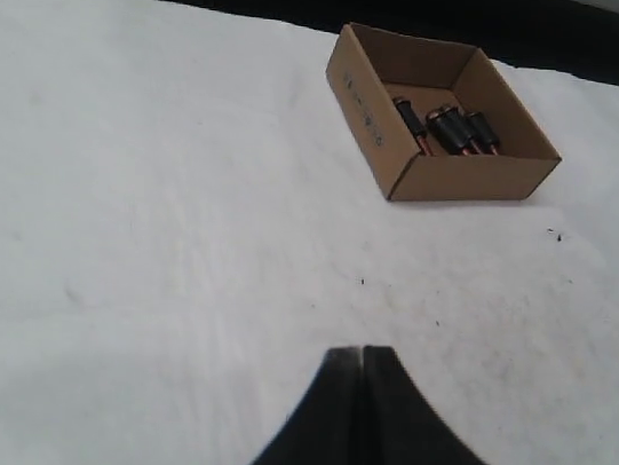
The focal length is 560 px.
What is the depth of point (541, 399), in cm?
35.4
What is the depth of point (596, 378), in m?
0.384
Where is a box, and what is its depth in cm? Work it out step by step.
Position in the image: (469, 176)
Edge pixels: (362, 24), (489, 199)
Size in pixels = √((489 − 362)² + (199 − 24)²) = 216 px
Physical size ≈ 18.0 cm
Depth = focal length × physical size / size in pixels = 560 × 18.0 / 216 = 46.7 cm
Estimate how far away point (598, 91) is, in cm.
70.8
